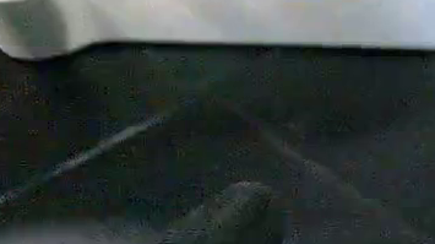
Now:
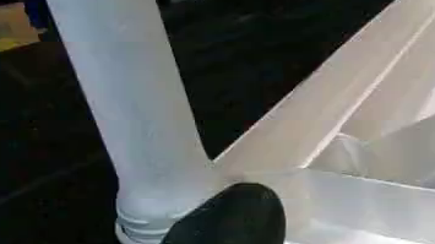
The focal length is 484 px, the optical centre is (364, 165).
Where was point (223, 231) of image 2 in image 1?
on the gripper
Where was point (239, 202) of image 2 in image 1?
on the gripper
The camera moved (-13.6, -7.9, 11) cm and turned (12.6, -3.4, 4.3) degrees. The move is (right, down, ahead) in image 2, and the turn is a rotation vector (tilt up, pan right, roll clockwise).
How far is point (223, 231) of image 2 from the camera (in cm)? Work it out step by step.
In image 1: it moves with the camera, so can't triangulate
Estimated depth: about 8.3 cm
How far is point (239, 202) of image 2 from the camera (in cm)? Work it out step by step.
In image 1: it moves with the camera, so can't triangulate
Estimated depth: about 9.1 cm
